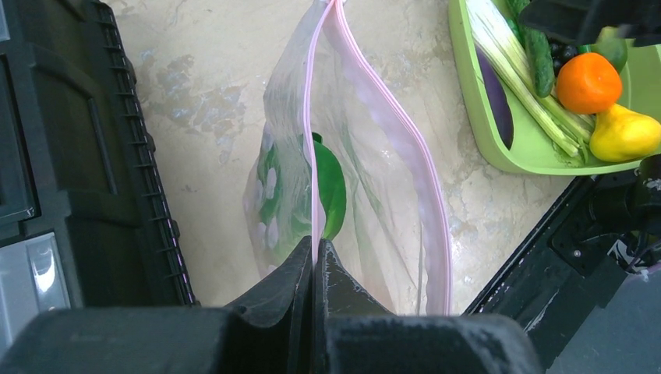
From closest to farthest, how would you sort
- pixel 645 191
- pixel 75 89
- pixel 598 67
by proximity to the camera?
pixel 75 89
pixel 645 191
pixel 598 67

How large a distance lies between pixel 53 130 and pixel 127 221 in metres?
0.086

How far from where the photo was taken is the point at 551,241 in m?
0.466

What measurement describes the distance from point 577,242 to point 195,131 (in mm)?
555

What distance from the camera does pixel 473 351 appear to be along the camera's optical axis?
0.030 m

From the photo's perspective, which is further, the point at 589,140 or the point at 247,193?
the point at 589,140

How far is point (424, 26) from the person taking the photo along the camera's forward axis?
53.0 centimetres

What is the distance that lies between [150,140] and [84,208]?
125mm

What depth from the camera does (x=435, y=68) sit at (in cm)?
51.6

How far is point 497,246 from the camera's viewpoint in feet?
1.533

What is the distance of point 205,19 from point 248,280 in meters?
0.382

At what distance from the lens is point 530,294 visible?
452 mm

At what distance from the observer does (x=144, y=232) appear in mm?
303

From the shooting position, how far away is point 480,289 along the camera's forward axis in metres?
0.453

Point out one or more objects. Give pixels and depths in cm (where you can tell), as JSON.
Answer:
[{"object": "yellow pear", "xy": [623, 133], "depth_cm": 43.4}, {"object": "pink zipper", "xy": [309, 141]}]

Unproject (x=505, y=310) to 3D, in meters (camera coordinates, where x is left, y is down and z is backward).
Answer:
(-0.228, 0.163, -0.445)

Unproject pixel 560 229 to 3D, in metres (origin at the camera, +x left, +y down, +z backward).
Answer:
(-0.319, 0.058, -0.470)

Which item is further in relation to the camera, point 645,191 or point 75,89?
point 645,191
